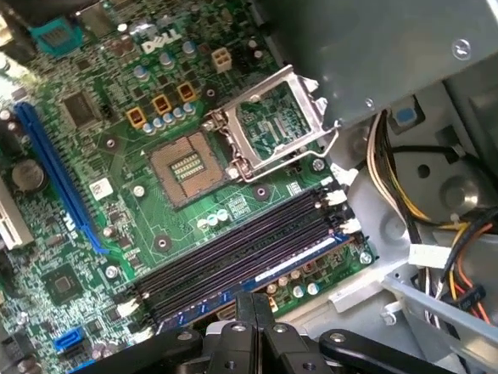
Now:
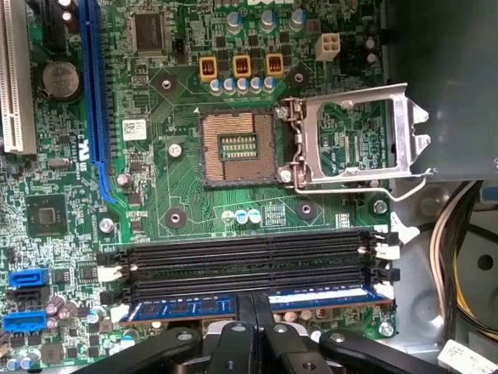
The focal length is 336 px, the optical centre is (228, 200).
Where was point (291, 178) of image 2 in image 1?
[238, 172]
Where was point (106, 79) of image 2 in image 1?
[62, 159]
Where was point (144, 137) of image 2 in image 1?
[111, 191]
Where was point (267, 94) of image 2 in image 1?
[192, 116]
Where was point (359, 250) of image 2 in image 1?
[316, 206]
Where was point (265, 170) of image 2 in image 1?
[215, 176]
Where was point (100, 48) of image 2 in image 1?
[47, 138]
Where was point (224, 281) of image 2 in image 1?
[221, 276]
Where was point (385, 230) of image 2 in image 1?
[330, 181]
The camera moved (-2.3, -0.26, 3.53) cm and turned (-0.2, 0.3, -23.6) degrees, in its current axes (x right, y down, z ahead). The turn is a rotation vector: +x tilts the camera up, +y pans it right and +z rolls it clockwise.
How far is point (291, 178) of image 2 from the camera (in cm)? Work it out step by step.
In image 1: (238, 172)
Lens distortion: small
With the camera's turn undone = (238, 172) rotated by (0.2, -0.3, 23.6) degrees = (247, 177)
Parallax in x = 247 − 291 = -44 px
Pixels from centre = 247 − 228 = 19 px
Depth = (focal length × move right − pixels from centre × move ahead) ÷ parallax = (336 × (-2.3) − 19 × 3.53) ÷ (-44) = (-772.8 − 67.07) ÷ (-44) = -839.87 ÷ (-44) = 19.1 cm
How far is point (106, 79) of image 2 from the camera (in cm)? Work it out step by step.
In image 1: (62, 159)
Lens distortion: small
With the camera's turn undone = (62, 159) rotated by (0.2, -0.3, 23.6) degrees = (90, 94)
Parallax in x = 90 − 106 = -16 px
Pixels from centre = 90 − 228 = -138 px
Depth = (focal length × move right − pixels from centre × move ahead) ÷ parallax = (336 × (-2.3) − (-138) × 3.53) ÷ (-16) = (-772.8 − (-487.14)) ÷ (-16) = -285.66 ÷ (-16) = 17.9 cm
